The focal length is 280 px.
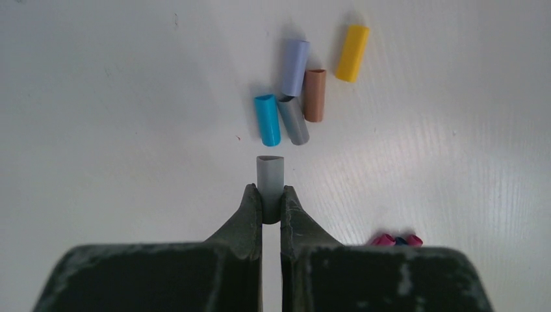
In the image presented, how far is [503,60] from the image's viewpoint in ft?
0.590

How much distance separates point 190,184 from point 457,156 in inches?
7.77

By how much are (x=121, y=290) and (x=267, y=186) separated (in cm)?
9.4

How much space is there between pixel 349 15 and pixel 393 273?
0.156 m

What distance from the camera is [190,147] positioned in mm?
177

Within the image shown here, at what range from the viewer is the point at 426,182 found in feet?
0.714

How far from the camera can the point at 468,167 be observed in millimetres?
216

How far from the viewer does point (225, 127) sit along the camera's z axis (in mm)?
174

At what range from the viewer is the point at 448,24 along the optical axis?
0.541ft

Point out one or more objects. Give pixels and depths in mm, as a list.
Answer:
- grey pen cap (270, 170): 121 mm

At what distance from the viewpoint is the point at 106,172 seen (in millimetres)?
176

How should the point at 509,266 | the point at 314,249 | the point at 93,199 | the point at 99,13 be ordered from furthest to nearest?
the point at 509,266 > the point at 93,199 > the point at 99,13 > the point at 314,249

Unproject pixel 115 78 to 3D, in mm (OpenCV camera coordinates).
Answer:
(-89, -43, 153)

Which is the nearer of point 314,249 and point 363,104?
point 314,249

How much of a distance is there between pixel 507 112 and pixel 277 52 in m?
0.172

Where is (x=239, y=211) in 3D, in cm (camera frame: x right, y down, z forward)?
(-1.3, 2.0, 10.0)

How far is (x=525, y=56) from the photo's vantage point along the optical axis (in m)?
0.181

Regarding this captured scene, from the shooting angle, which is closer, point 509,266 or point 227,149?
point 227,149
